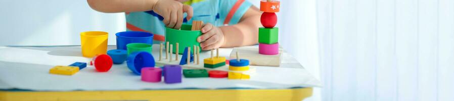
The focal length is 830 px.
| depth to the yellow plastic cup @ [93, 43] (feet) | 5.6 |
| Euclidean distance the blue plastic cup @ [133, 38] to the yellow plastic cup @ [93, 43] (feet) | 0.3 |
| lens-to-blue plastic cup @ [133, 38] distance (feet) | 5.6 |
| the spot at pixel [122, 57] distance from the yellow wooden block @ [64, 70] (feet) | 0.5 |
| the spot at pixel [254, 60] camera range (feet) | 5.4 |
